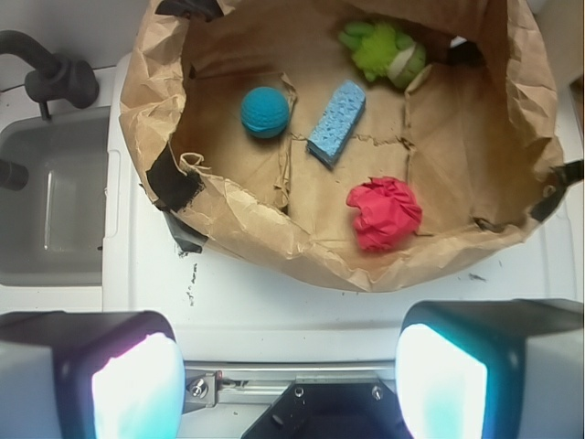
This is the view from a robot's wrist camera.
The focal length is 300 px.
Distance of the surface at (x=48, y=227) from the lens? Roughly 12.5 inches from the viewpoint.
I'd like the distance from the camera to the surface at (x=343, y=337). It's 9.7 inches away.
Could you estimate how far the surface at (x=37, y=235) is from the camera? It's 12.5 inches away.
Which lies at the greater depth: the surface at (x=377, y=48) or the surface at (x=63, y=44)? The surface at (x=63, y=44) is the farther one.
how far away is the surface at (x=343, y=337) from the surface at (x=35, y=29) That's roughly 15.9 inches.
